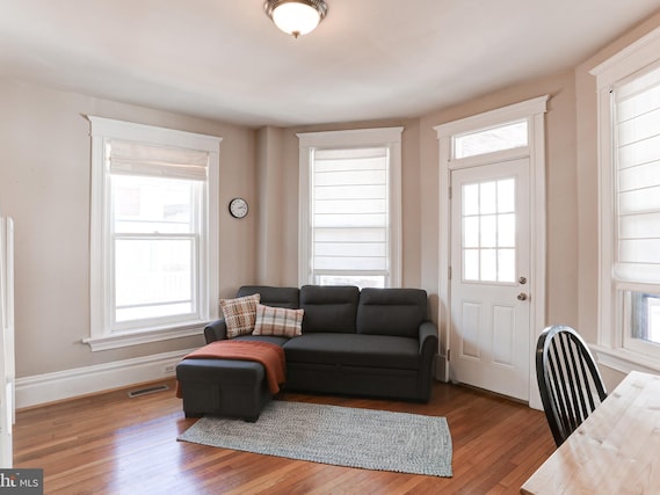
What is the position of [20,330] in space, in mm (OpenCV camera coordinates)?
(-2475, 668, 3068)

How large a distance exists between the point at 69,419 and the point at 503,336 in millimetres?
3506

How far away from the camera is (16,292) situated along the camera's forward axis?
3.06m

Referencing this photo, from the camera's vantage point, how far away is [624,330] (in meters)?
2.43

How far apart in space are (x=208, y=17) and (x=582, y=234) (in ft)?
9.35

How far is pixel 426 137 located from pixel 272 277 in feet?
7.31

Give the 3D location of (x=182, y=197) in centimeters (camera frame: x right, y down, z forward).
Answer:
(-152, -51, 393)

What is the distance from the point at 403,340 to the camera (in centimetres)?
346

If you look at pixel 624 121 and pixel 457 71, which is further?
pixel 457 71

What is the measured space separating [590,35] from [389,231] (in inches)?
88.5

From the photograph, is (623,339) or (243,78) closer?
(623,339)

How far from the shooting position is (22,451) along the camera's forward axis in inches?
94.6

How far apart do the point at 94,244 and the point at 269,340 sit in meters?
1.77

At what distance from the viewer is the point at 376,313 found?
3.75m

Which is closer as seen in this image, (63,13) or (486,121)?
(63,13)

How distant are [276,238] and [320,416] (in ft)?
6.82

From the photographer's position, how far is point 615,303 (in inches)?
96.9

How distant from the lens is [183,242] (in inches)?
156

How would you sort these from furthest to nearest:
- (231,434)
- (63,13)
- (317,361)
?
(317,361) → (231,434) → (63,13)

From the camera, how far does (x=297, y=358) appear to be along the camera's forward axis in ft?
10.8

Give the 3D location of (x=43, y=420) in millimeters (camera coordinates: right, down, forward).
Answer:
(-2123, 1282, 2843)

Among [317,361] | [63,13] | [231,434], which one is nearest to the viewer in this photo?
[63,13]

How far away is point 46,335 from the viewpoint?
3186 mm
